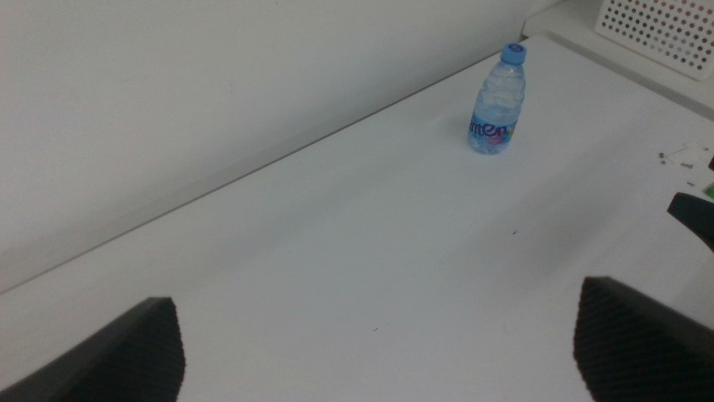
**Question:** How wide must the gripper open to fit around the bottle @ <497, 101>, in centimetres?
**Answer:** 6 centimetres

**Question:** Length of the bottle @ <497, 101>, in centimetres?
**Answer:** 15 centimetres

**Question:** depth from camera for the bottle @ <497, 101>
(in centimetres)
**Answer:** 69 centimetres

